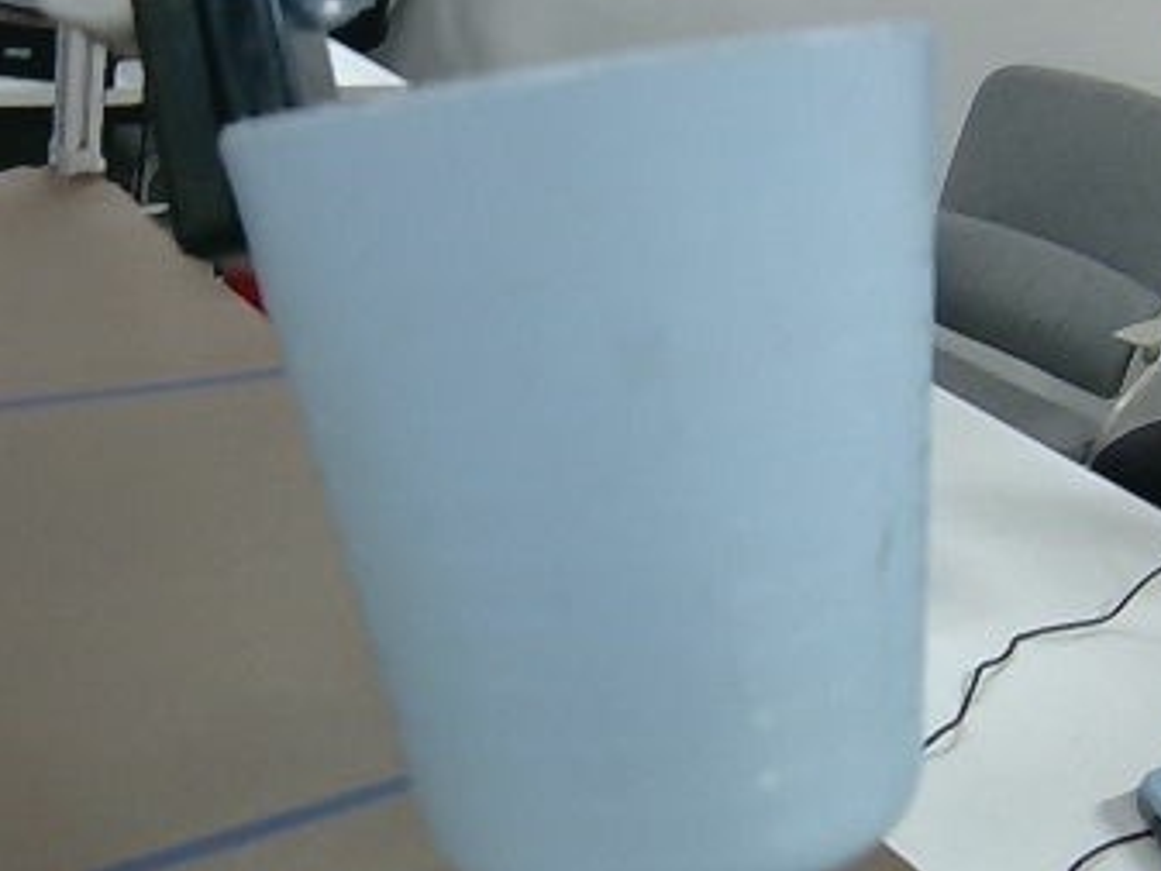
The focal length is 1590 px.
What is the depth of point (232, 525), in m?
0.880
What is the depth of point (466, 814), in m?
0.234
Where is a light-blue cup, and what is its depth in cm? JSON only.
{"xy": [601, 308], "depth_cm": 19.6}
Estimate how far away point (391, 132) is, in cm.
19.3
